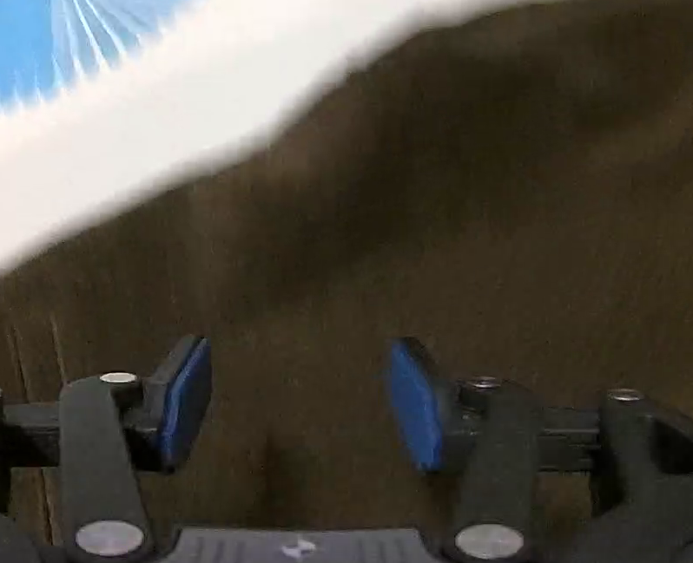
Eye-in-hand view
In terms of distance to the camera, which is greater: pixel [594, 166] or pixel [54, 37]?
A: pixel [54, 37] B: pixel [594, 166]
A
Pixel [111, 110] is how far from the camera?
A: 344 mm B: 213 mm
A
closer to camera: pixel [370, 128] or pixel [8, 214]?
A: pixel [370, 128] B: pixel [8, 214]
A
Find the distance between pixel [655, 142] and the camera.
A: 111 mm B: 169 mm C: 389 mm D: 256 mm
D
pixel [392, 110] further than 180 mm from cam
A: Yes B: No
A
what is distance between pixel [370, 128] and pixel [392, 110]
13 mm.
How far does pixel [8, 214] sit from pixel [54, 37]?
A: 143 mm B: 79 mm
A
